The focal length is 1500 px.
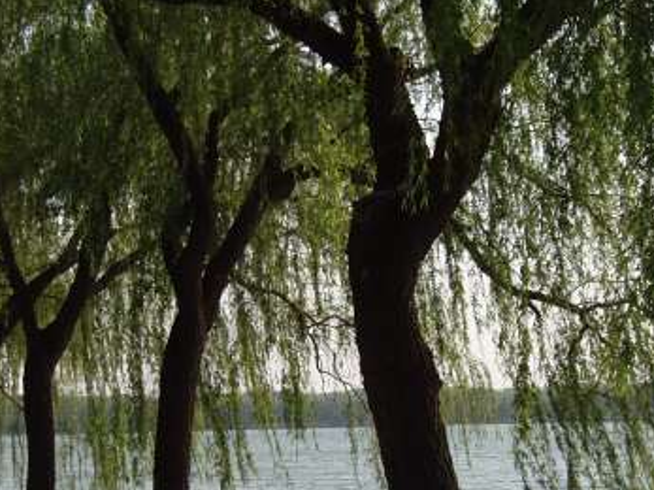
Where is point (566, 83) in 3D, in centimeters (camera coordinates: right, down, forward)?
(126, -85, 805)

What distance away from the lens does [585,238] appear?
38.9 ft

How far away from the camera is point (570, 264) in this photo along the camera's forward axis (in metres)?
11.7

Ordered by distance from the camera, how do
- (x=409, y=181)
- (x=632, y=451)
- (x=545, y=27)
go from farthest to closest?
(x=632, y=451) → (x=409, y=181) → (x=545, y=27)

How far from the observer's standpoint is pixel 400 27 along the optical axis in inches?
451

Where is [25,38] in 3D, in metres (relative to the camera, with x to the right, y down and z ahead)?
(-2.56, -1.75, 12.74)

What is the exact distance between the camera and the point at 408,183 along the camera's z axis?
30.8 feet

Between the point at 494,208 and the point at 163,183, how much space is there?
3986 millimetres

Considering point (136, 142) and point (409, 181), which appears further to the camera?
point (136, 142)

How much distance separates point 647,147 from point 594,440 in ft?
15.4

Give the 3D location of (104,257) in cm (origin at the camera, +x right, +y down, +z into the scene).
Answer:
(-266, 15, 1790)

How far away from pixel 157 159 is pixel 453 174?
4718 millimetres

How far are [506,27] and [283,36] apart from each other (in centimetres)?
359

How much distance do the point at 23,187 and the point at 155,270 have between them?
2417mm

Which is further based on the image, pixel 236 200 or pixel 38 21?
pixel 236 200

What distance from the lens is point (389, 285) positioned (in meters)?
9.77

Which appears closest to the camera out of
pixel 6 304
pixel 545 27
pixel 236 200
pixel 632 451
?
pixel 545 27

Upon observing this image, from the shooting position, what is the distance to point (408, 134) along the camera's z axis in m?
9.76

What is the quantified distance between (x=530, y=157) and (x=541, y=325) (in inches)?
85.4

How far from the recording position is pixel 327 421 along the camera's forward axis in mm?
21222

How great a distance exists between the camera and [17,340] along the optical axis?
983 inches

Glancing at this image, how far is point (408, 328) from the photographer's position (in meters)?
9.82

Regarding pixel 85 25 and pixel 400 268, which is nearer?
pixel 400 268
